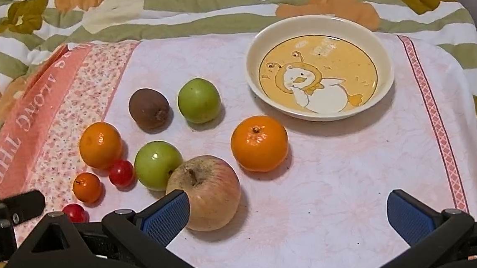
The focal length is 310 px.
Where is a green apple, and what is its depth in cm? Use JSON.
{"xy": [198, 101], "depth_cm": 35.0}
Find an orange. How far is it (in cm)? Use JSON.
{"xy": [259, 143], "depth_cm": 30.9}
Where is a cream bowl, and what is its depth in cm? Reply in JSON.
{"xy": [384, 58], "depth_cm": 40.7}
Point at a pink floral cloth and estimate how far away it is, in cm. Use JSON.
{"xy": [343, 195], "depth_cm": 31.7}
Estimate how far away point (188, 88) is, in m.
0.355
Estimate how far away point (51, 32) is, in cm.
85.6
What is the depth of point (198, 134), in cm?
37.1
